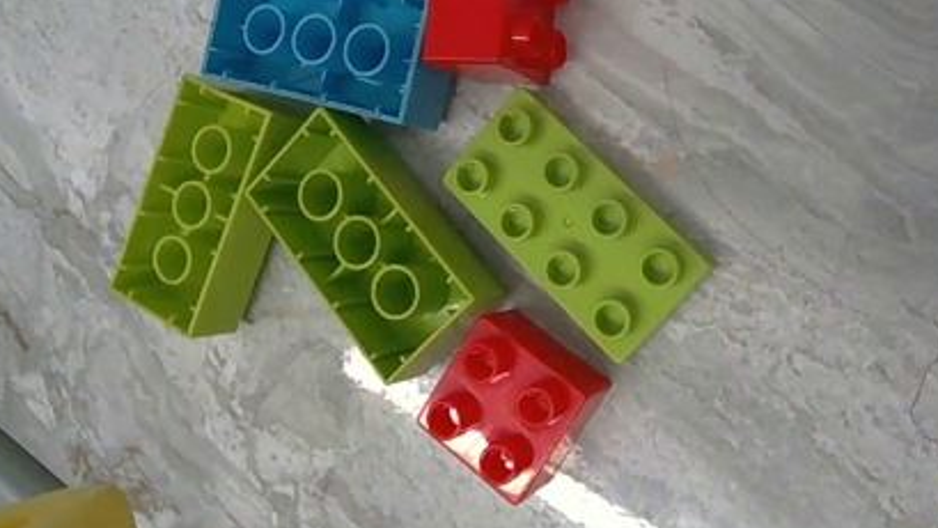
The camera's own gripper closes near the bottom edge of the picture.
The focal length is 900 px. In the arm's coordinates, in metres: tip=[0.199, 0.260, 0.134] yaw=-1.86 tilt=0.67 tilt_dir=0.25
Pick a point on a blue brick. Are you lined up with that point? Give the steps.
Blue brick: at (319, 44)
Going straight down, the gripper lands at: (742, 391)
Offset right in the picture: about -0.099 m
Offset up in the picture: about 0.088 m
Picture right, in the arm's axes = (cos(yaw), sin(yaw)) = (cos(-1.86), sin(-1.86)) = (-0.285, -0.958)
Picture up, in the arm's axes = (-sin(yaw), cos(yaw)) = (0.958, -0.285)
Move = offset right * picture right + offset up * picture up = -0.099 * (-0.285, -0.958) + 0.088 * (0.958, -0.285) = (0.113, 0.070) m
Target = tip + move = (0.199, 0.260) + (0.113, 0.070) = (0.312, 0.330) m
Distance to move = sqrt(0.113^2 + 0.070^2) = 0.133 m
Lined up (within 0.02 m)? 0.133 >= 0.02, so no
